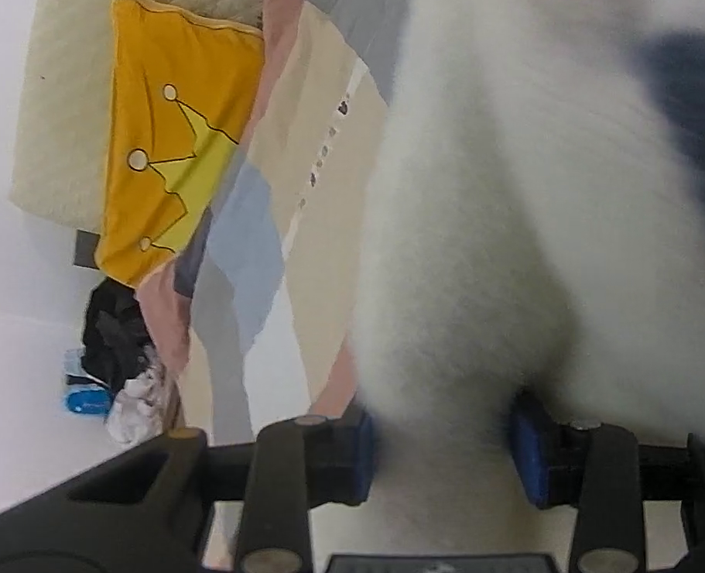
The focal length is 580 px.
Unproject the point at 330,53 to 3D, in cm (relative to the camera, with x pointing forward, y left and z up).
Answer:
(62.3, 3.2, 26.6)

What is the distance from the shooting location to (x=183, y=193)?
1056 millimetres

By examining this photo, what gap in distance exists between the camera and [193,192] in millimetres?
1042

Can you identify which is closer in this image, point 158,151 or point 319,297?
point 319,297

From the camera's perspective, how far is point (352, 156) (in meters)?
0.511

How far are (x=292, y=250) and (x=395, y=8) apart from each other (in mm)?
279

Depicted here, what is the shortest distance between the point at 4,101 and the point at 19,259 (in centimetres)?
48.2

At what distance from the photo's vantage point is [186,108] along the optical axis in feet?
3.209

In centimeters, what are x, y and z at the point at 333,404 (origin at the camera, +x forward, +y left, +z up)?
(46.5, 1.7, -9.7)

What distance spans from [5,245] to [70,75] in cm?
61.8

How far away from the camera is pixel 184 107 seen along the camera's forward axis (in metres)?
0.978

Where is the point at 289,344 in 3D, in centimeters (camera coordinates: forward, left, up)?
(58.6, 6.5, -5.9)

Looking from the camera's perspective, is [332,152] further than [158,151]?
No

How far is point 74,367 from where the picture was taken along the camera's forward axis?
1542 mm

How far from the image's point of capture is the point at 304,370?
0.540m

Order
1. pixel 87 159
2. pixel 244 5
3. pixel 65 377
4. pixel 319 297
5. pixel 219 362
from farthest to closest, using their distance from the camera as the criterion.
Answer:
pixel 65 377 > pixel 87 159 > pixel 244 5 > pixel 219 362 > pixel 319 297

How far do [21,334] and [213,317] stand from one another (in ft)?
3.384

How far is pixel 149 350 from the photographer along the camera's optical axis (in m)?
1.387

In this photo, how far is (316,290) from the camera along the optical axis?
54.1 centimetres

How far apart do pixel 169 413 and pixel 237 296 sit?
67.6 centimetres

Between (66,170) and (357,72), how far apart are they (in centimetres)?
94.5

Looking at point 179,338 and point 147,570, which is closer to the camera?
point 147,570

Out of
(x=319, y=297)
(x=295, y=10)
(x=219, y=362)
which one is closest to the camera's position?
(x=319, y=297)
